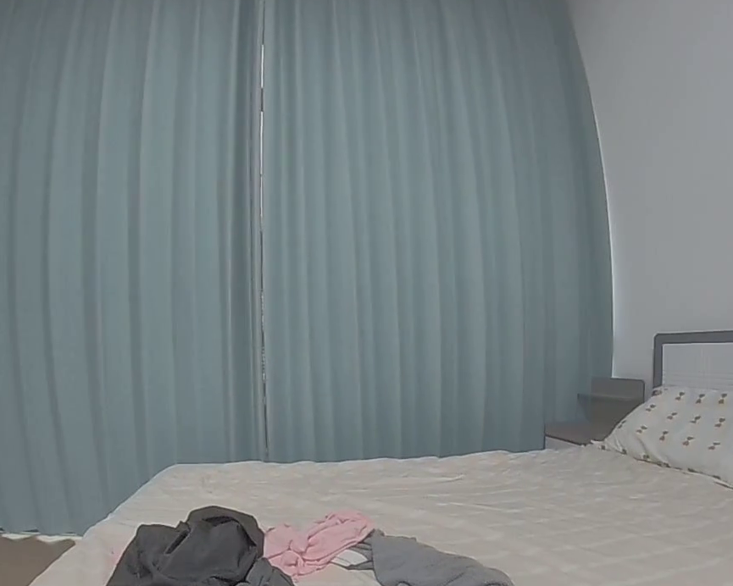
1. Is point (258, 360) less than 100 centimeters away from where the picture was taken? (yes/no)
No.
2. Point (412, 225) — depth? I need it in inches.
75.9 inches.
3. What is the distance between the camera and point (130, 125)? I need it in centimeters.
175.2 centimeters.
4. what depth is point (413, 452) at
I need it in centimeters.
178.9 centimeters.
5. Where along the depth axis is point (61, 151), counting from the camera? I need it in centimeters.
167.8 centimeters.
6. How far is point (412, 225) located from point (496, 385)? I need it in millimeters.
794 millimeters.
